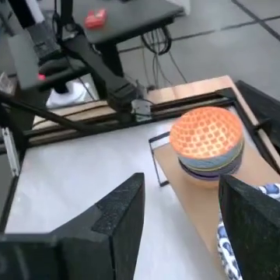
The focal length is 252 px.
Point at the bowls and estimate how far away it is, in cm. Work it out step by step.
Pixel: (207, 140)
Endpoints: (170, 143), (244, 143)
Span in the image = 244 - 170 = 74 px
Real span ≈ 12.3 cm
Distance from the camera = focal length * real span / span in the image = 252 * 12.3 / 74 = 41.9 cm
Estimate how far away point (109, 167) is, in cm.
75.3
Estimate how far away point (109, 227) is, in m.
0.062
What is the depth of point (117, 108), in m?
0.798
